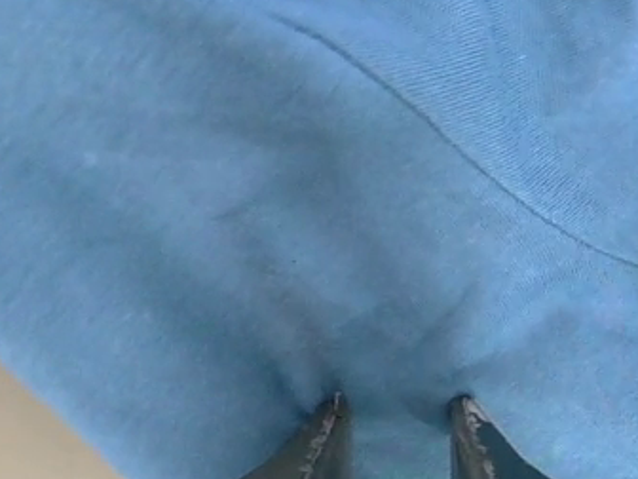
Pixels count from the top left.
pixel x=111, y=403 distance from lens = 5.1in
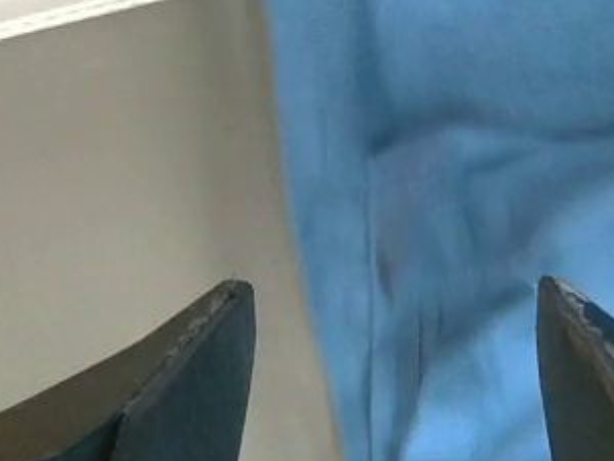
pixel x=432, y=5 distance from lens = 7.3in
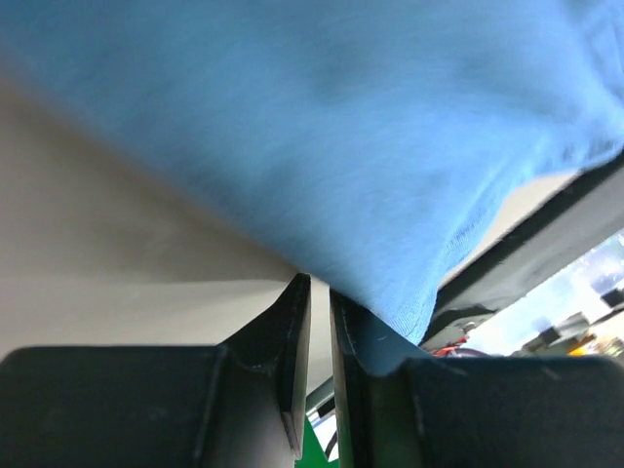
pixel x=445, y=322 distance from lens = 11.8in
